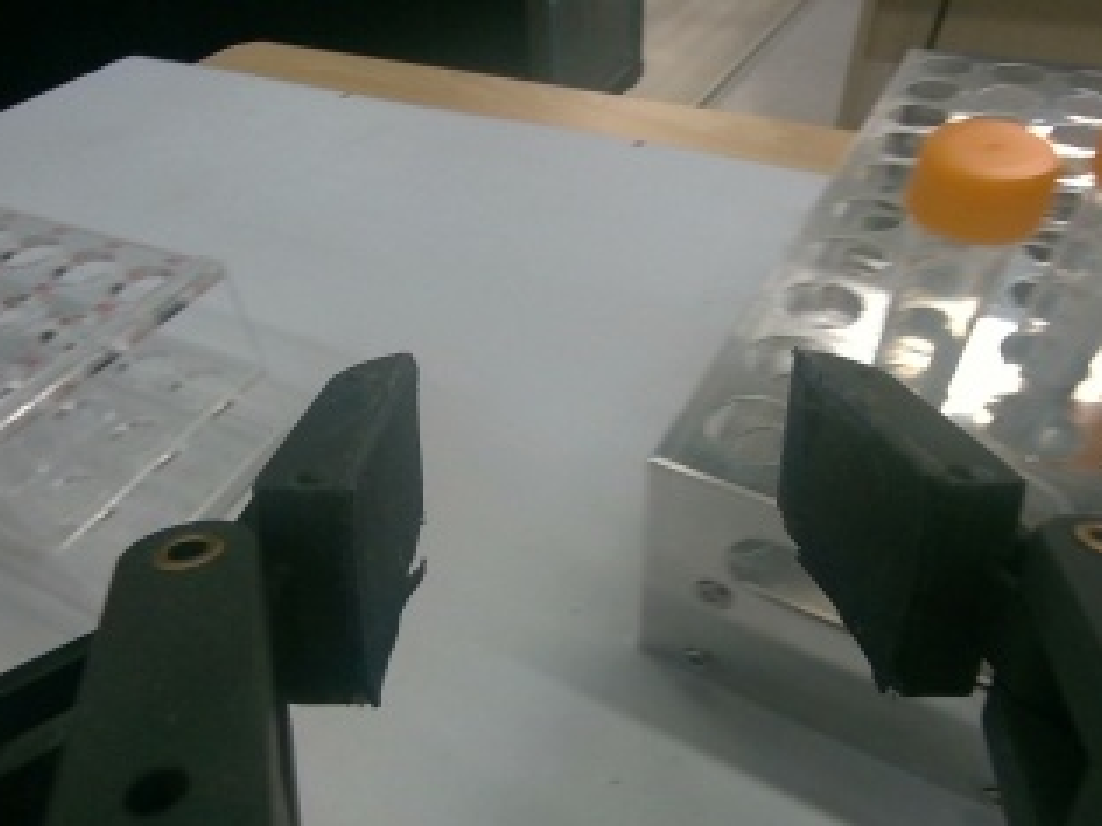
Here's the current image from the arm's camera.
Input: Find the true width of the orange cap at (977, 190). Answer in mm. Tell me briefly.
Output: Probably around 20 mm.
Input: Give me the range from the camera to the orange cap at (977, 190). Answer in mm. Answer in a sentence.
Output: The depth is 113 mm.
